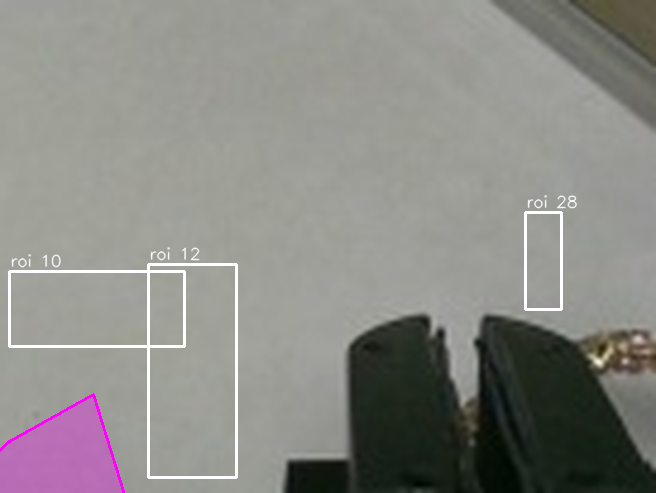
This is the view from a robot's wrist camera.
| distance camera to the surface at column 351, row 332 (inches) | 5.3 |
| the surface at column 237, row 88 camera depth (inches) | 6.3 |
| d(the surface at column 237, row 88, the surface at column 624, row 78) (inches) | 2.2 |
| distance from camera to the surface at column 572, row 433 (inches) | 3.0 |
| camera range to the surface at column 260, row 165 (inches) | 6.0 |
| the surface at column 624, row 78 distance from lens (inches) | 5.8 |
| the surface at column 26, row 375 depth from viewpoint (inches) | 5.5 |
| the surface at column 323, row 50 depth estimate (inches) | 6.3 |
